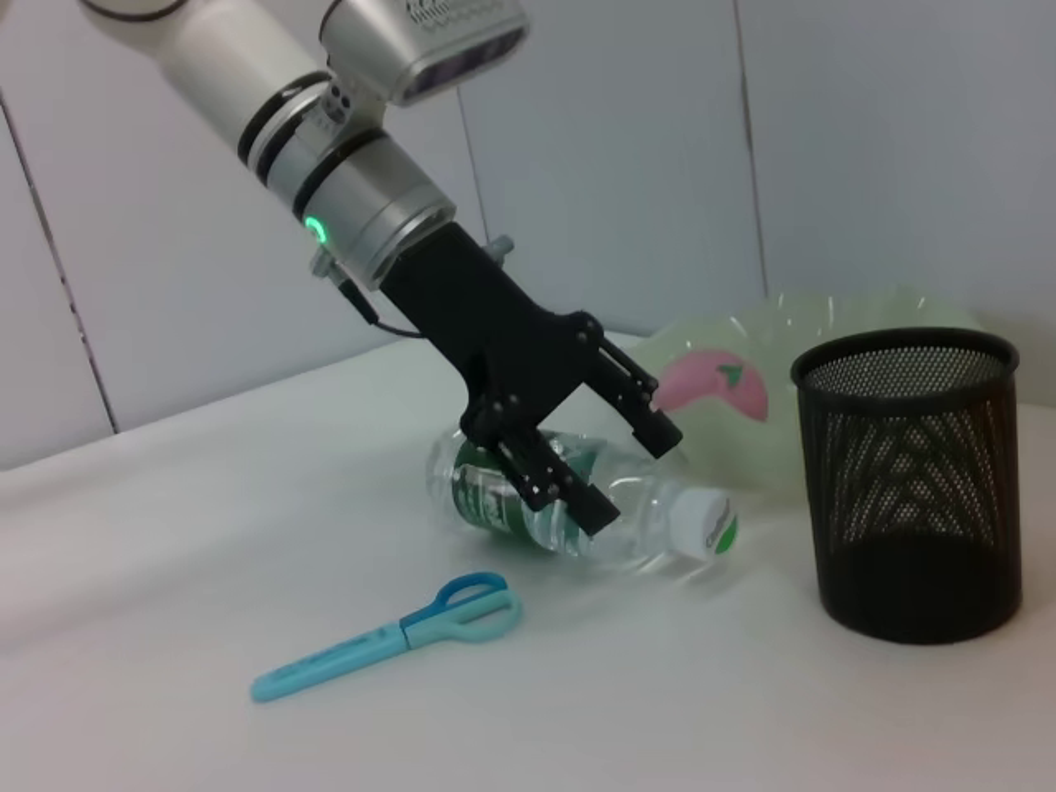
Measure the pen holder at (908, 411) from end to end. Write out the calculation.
Real span ≈ 12.7 cm
Edges: (904, 330), (909, 642)
Span in pixels = sqrt((909 - 904)^2 + (642 - 330)^2) = 312 px
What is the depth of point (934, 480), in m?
0.37
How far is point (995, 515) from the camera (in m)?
0.38
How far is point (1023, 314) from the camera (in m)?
0.57
